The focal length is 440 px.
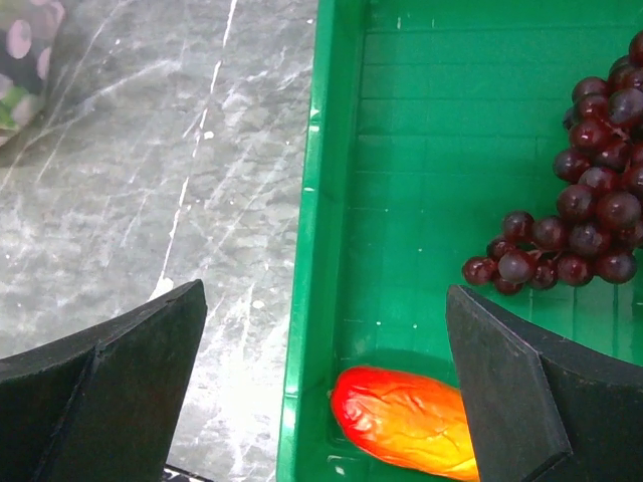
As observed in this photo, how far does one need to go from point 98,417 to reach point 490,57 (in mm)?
324

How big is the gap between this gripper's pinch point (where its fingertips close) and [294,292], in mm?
113

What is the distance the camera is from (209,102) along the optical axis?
1.179ft

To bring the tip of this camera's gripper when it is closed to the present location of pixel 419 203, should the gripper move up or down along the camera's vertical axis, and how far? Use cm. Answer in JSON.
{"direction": "up", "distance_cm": 4.5}

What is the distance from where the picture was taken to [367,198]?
1.043 ft

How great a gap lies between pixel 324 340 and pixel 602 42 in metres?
0.282

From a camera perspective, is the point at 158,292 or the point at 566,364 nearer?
the point at 566,364

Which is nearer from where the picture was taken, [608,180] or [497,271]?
[608,180]

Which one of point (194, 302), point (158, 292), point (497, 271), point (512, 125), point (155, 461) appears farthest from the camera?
point (158, 292)

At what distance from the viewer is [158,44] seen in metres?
0.377

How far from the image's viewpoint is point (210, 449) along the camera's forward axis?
1.072ft

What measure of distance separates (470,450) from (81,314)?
311mm

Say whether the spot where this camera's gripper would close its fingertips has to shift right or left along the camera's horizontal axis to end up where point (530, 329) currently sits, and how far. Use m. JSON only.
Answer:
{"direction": "right", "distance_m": 0.047}

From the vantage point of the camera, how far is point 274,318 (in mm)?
326

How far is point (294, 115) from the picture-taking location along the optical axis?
341mm

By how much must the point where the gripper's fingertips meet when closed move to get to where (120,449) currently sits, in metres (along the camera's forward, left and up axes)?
(-0.055, 0.045, -0.027)

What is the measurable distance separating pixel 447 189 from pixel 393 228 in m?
0.047

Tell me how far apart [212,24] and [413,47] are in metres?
0.170

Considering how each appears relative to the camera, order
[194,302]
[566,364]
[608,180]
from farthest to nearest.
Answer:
1. [608,180]
2. [194,302]
3. [566,364]

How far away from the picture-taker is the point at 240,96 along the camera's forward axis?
0.354 meters

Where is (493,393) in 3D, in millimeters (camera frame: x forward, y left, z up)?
(100, -41, -36)

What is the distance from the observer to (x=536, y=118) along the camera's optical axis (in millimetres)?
296

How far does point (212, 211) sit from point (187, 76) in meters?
0.118

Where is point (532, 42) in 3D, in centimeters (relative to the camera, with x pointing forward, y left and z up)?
(30.3, -15.2, 14.2)

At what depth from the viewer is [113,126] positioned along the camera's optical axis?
37.8cm

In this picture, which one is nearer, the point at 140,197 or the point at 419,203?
the point at 419,203

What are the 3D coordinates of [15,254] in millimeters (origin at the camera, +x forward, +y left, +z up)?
(386, 264, -12)
